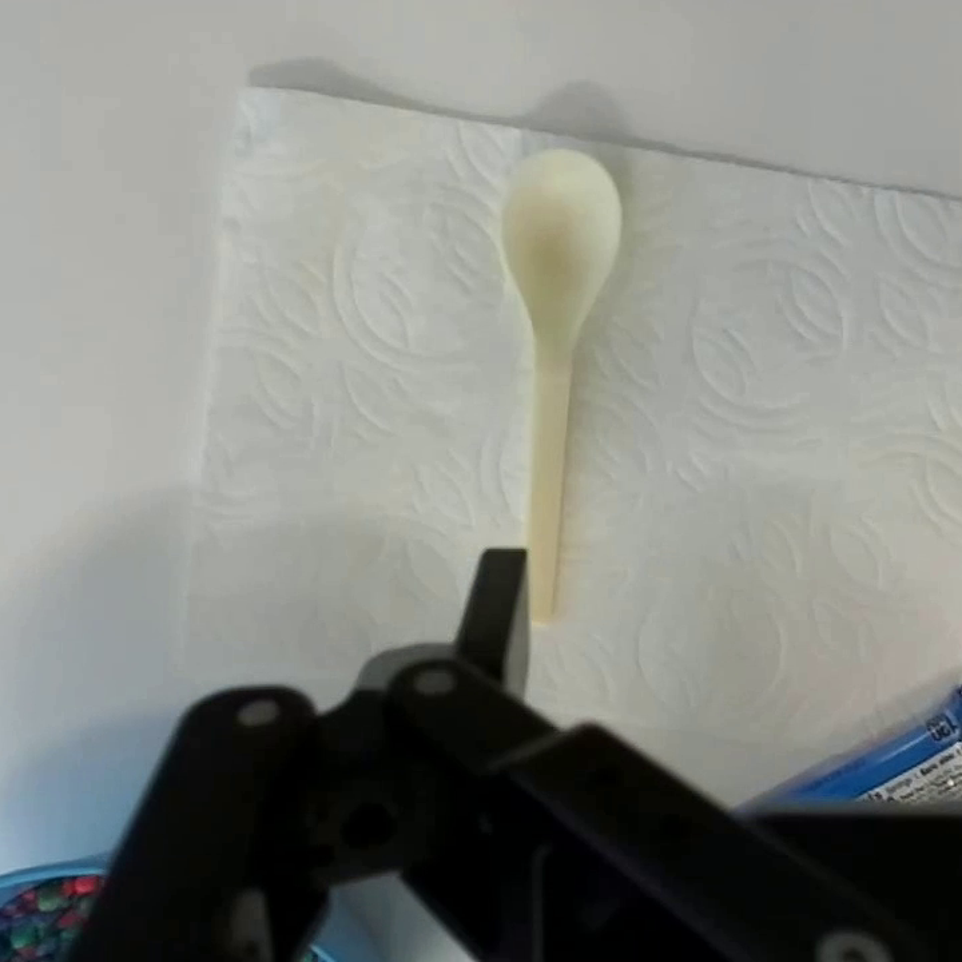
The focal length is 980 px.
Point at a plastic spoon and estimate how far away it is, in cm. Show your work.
Location: (552, 374)
Endpoints: (562, 148), (562, 529)
Span in the image = 529 - 148 = 381 px
True span ≈ 11.5 cm
Distance from the camera = focal length × true span / span in the image = 980 × 11.5 / 381 = 29.6 cm
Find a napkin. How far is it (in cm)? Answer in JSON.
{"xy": [851, 389], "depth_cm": 30.1}
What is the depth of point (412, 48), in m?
0.285
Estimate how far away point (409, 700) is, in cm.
11.2
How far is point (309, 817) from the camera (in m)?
0.110
